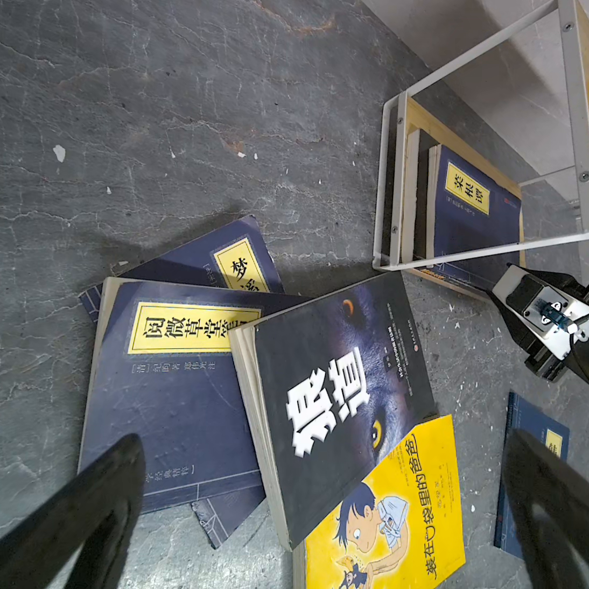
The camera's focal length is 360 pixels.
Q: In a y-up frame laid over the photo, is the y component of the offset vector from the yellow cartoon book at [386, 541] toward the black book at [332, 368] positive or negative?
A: positive
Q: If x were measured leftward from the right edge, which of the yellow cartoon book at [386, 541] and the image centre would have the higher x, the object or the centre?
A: the centre
